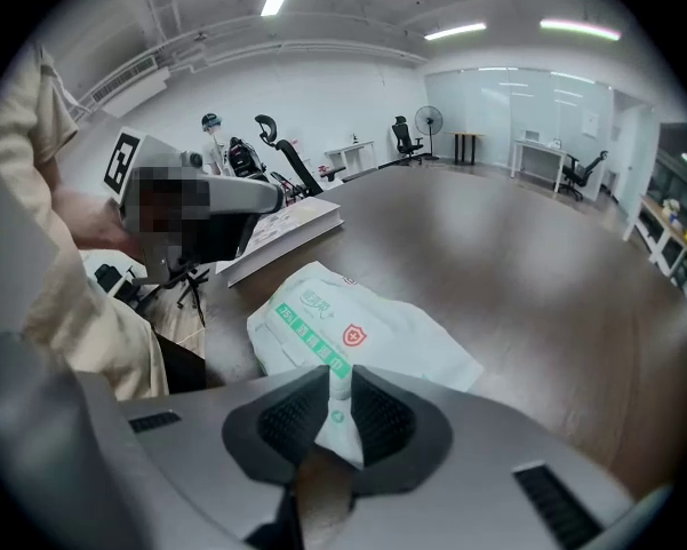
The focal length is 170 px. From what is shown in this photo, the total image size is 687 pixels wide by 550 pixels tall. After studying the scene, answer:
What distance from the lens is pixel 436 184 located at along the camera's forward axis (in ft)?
1.400

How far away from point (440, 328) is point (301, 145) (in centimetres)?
358.4

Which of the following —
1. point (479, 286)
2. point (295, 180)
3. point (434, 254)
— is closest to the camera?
point (479, 286)

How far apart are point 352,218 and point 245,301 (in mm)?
268

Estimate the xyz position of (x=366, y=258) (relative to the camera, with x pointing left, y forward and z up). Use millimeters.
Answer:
(-34, 256, 24)

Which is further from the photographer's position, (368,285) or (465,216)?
(465,216)

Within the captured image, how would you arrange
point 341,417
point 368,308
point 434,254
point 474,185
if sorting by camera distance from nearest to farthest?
1. point 341,417
2. point 368,308
3. point 434,254
4. point 474,185

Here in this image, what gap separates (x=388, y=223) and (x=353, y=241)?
0.267ft

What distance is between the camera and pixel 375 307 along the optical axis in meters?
0.133

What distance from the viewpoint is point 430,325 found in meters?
0.117

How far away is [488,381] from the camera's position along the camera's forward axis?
104 millimetres

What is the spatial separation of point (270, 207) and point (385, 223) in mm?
240

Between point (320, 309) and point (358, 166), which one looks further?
point (358, 166)

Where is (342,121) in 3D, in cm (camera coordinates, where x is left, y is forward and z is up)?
(1.4, 280.8, 305.4)

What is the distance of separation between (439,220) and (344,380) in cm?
31.0

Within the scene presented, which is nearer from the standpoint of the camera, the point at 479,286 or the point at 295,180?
the point at 479,286

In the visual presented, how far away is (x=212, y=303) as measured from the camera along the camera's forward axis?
26.8 centimetres

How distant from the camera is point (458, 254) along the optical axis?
0.218 meters

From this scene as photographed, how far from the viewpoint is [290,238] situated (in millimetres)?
319

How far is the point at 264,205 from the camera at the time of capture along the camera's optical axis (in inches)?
5.11

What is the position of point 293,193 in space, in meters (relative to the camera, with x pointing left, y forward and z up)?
(0.744, 2.394, 1.216)

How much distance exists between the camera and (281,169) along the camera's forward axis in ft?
8.811

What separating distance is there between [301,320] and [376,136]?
4.595 m
